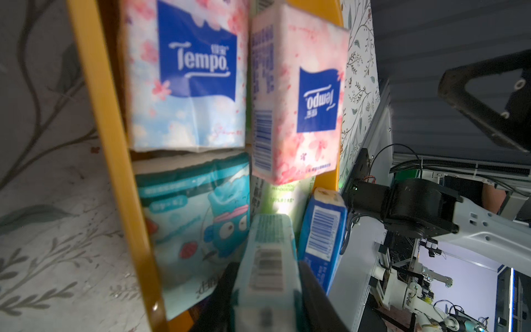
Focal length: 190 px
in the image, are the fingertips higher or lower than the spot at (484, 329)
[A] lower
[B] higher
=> B
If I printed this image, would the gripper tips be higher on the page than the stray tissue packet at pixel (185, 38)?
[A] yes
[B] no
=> B
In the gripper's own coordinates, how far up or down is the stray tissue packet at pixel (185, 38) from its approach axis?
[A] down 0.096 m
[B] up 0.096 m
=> B
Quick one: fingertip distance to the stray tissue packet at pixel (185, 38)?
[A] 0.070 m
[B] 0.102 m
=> B
